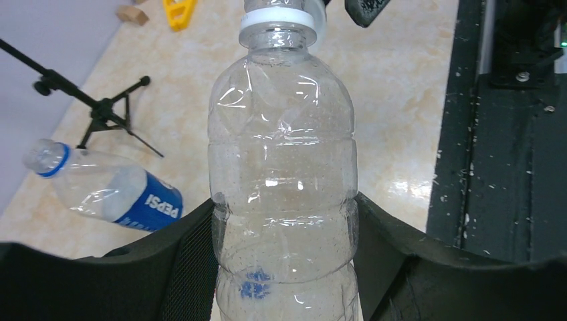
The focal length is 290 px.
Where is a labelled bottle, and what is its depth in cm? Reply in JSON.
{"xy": [107, 188], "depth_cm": 26.6}
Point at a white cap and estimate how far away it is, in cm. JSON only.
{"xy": [311, 18], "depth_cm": 11.2}
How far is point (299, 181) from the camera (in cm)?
9.8
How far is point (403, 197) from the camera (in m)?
0.363
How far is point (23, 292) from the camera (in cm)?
3.5
